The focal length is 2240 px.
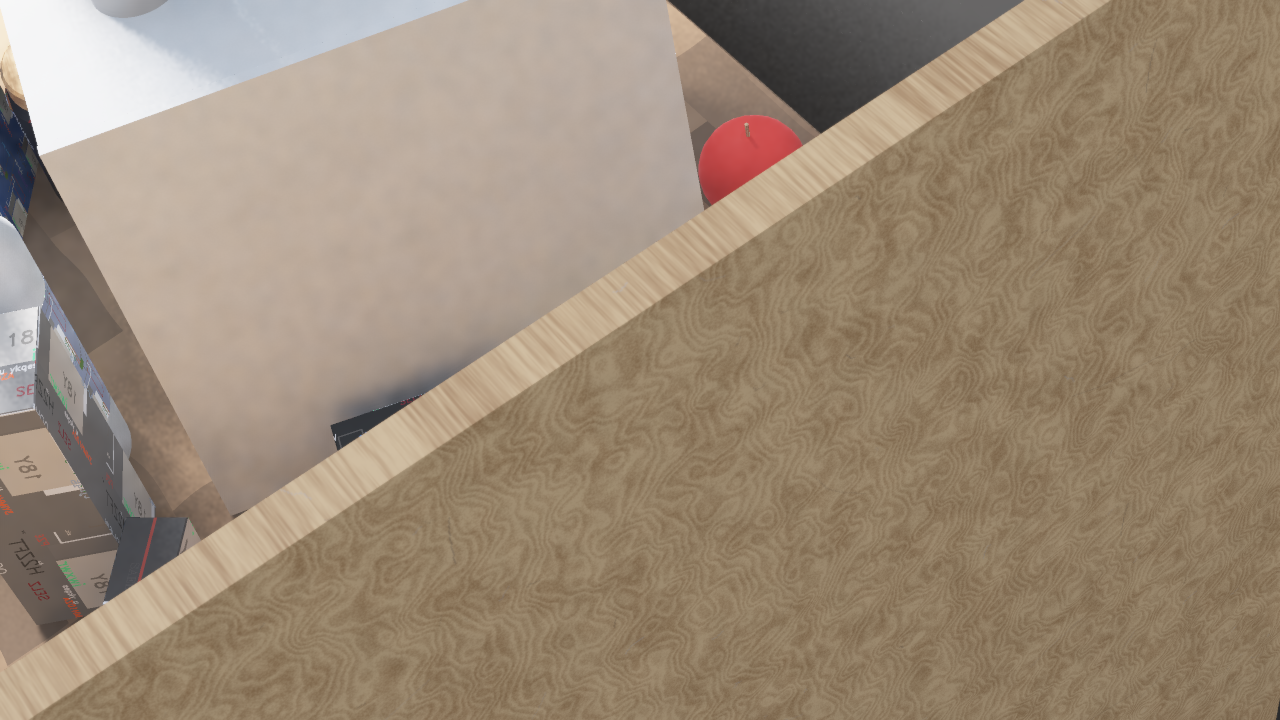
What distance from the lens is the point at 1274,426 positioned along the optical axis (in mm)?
1087

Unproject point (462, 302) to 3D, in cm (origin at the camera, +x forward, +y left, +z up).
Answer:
(125.4, 9.9, 3.2)

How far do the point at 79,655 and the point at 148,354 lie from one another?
54.8 cm

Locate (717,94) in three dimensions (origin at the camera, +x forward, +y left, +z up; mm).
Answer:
(1469, -51, 174)

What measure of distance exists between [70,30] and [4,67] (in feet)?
1.05

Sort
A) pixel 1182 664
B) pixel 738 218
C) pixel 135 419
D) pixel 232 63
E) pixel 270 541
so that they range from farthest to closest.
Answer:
pixel 135 419
pixel 1182 664
pixel 232 63
pixel 738 218
pixel 270 541

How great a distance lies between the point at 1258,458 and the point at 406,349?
0.47 m

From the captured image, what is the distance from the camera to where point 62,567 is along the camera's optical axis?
1.25m

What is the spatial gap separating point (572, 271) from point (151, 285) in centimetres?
24.0

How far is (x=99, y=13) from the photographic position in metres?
1.12

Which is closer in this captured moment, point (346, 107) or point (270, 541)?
point (270, 541)

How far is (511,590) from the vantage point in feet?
2.52

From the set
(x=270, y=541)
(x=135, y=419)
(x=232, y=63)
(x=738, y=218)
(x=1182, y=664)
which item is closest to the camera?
(x=270, y=541)

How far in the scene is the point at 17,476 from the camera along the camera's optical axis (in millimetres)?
1180

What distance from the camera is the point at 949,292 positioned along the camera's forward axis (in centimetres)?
82.0

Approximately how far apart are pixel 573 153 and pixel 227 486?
29.4 centimetres

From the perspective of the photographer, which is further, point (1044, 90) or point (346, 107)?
point (346, 107)

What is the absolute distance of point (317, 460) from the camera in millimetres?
1312

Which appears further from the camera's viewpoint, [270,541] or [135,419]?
[135,419]

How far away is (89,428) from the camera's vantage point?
1.23 metres

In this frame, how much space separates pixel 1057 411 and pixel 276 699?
14.58 inches

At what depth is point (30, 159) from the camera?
150.5 cm

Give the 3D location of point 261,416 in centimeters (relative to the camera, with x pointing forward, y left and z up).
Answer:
(126.6, 21.3, -3.2)
